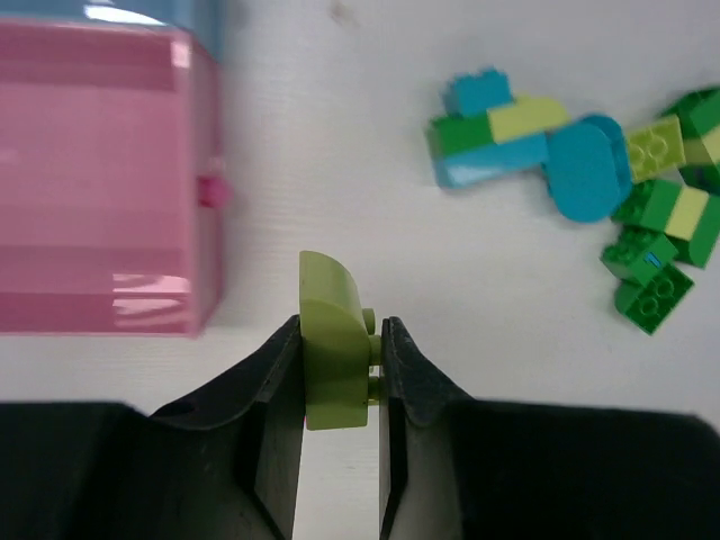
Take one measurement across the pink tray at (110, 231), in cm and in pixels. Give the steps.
True size ≈ 14.8 cm
Edge pixels: (111, 28), (111, 332)
Size in the image = 332 − 28 = 304 px
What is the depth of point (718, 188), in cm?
28.3
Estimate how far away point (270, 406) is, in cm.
8.4
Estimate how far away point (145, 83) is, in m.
0.258
